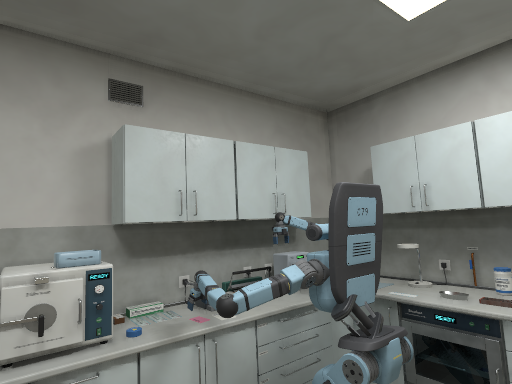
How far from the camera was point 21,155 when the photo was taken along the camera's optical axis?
1.831 metres

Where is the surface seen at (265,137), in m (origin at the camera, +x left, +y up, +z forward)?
(-0.091, 0.520, 2.988)

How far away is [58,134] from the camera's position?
1.957m

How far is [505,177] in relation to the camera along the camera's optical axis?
1.996 metres

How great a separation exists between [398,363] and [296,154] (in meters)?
1.747

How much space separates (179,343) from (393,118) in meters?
2.604

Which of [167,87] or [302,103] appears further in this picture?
[302,103]

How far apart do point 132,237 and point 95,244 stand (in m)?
0.232

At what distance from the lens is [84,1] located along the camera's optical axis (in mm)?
1696

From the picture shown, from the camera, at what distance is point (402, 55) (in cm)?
241.0

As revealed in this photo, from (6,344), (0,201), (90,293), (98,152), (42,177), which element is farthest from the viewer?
(98,152)

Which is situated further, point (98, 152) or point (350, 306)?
point (98, 152)

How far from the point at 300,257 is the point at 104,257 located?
4.940 ft

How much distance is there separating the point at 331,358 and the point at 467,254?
1.322 metres

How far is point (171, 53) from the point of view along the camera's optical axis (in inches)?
88.04

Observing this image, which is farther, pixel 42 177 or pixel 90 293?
pixel 42 177

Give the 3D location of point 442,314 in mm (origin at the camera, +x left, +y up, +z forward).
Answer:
(-1206, -792, 2024)

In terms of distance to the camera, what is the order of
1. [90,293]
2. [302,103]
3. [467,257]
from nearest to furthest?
[90,293], [467,257], [302,103]

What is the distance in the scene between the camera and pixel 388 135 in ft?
9.783

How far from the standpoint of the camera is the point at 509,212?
2.230 m

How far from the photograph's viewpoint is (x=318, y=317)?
7.567 feet

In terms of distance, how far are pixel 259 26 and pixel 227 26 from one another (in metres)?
0.202

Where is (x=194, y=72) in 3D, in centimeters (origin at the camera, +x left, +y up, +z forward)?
(49.6, 96.4, 252.4)
